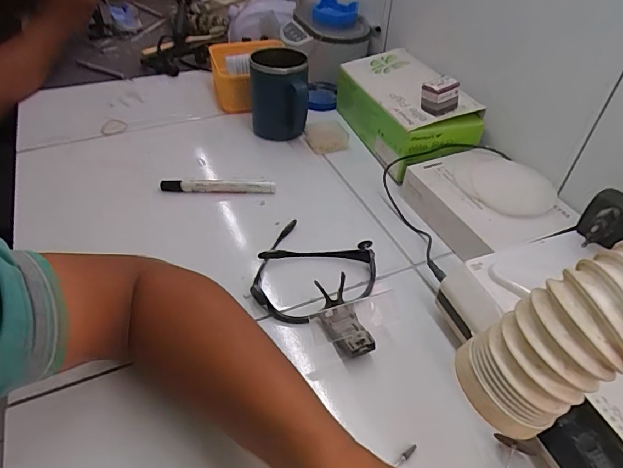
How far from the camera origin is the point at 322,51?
0.74 meters

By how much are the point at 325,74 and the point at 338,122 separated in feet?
0.49

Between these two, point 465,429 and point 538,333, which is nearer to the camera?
point 538,333

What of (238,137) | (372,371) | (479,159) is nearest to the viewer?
(372,371)

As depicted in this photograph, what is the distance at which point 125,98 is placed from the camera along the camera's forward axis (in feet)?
2.43

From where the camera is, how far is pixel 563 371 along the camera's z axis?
227mm

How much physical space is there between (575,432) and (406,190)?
1.086 feet

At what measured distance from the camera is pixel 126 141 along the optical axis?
66.9cm

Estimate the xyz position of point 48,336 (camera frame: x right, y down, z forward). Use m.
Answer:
(-0.168, 0.065, 0.280)

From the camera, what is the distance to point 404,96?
584mm

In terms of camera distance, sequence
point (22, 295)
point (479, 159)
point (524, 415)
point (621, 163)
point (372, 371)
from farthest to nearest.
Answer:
point (479, 159)
point (621, 163)
point (372, 371)
point (22, 295)
point (524, 415)

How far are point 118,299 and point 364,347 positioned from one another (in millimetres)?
209

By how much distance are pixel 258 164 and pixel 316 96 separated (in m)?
0.19

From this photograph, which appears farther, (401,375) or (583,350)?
(401,375)

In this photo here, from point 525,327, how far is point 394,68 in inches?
20.99

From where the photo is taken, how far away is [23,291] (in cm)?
27.2

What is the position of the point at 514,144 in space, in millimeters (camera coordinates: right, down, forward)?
(275, -121, 598)

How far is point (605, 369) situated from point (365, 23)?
0.74 meters

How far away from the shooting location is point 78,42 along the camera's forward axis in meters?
0.93

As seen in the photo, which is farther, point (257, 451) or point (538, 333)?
point (257, 451)

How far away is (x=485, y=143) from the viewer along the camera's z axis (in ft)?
1.94

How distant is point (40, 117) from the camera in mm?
703

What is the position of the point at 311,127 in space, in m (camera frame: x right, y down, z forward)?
(0.000, -0.165, 0.682)
